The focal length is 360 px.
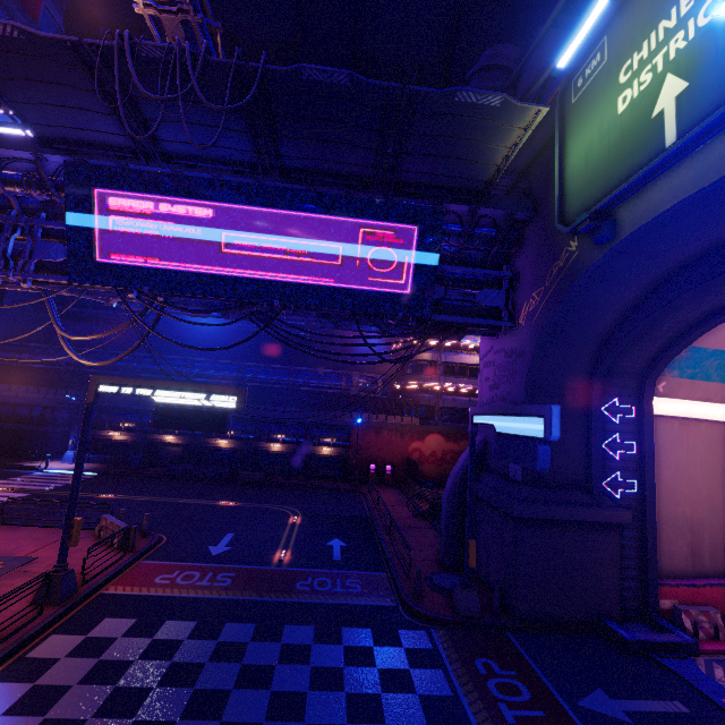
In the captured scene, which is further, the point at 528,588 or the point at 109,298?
the point at 109,298

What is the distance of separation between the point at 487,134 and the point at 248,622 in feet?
56.6

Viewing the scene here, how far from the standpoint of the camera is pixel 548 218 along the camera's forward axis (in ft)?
44.4

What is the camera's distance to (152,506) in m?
22.8

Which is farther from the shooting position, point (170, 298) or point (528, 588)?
point (170, 298)

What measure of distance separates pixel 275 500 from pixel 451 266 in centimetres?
2095

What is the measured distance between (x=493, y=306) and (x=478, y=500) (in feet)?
28.5

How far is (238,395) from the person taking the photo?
12859 mm

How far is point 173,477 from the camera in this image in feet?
101

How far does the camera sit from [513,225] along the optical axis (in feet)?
51.4

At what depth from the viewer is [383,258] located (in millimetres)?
14312

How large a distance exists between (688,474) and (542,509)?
7.53 m

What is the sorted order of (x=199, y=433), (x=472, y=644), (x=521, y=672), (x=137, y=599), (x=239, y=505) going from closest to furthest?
(x=521, y=672)
(x=472, y=644)
(x=137, y=599)
(x=239, y=505)
(x=199, y=433)

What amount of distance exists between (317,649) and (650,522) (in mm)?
12708

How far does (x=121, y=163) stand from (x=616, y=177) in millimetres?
16240

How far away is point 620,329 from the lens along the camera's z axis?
12.9 metres

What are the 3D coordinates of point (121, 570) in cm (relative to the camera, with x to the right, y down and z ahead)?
(-940, 812, 1416)

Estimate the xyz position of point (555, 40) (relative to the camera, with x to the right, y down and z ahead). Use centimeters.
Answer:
(944, -1575, 1772)

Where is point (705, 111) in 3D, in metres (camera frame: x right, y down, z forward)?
(6.72, -4.92, 7.11)

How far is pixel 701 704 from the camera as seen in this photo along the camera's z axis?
377 inches

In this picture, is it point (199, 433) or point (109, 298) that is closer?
point (109, 298)

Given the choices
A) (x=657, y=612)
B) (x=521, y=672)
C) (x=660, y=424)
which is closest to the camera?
(x=521, y=672)

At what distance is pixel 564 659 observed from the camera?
11.0 m
